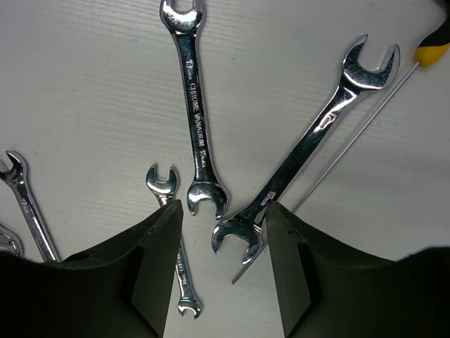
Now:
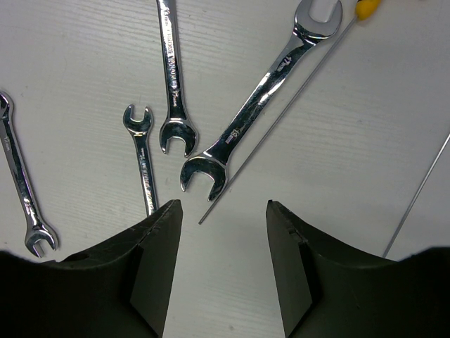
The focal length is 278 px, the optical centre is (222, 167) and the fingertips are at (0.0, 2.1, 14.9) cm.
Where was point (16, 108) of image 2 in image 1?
[30, 168]
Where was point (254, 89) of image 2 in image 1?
[292, 148]
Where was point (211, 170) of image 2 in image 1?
[244, 234]
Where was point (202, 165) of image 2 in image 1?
[234, 228]
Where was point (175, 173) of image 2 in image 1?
[205, 235]
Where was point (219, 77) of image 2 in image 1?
[251, 134]
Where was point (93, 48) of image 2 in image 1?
[109, 104]
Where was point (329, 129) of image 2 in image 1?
[377, 189]
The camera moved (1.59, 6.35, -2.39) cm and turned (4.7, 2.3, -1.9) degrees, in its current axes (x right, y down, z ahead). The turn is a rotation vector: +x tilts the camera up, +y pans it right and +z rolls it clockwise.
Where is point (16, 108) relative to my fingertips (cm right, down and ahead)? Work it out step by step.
In image 1: (30, 168)
Lens distortion: small
Without the rotation = (30, 168) rotated by (-4.7, -2.3, 1.9) degrees = (12, 184)
Parallax in y = 184 − 108 = 76 px
Pixels from centre = 184 − 167 = 17 px
Depth = (focal length × move down − pixels from centre × move ahead) ÷ parallax = (278 × 6.35 − 17 × (-2.39)) ÷ 76 = (1765.3 − (-40.63)) ÷ 76 = 1805.93 ÷ 76 = 23.8 cm
Right of the camera ≈ -17.9 cm
Down from the camera ≈ -5.2 cm
From the fingertips = (right, down, depth) − fingertips = (-17.9, -5.2, 23.8) − (0.0, 2.1, 14.9) = (-17.9, -7.3, 8.9) cm
Between the fingers? no
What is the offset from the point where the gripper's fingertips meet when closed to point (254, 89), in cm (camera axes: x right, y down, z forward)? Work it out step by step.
In image 1: (292, 148)
Lens distortion: small
Without the rotation = (292, 148) rotated by (-4.7, -2.3, 1.9) degrees = (280, 173)
Parallax in y = 173 − 89 = 84 px
Pixels from centre = 173 − 167 = 6 px
Depth = (focal length × move down − pixels from centre × move ahead) ÷ parallax = (278 × 6.35 − 6 × (-2.39)) ÷ 84 = (1765.3 − (-14.34)) ÷ 84 = 1779.64 ÷ 84 = 21.2 cm
Right of the camera = (x − centre x) × depth ÷ focal length = (254 − 222) × 21.2 ÷ 278 = 2.4 cm
Down from the camera = (y − centre y) × depth ÷ focal length = (89 − 167) × 21.2 ÷ 278 = -5.9 cm
From the fingertips = (right, down, depth) − fingertips = (2.4, -5.9, 21.2) − (0.0, 2.1, 14.9) = (2.4, -8.0, 6.3) cm
Between the fingers? no
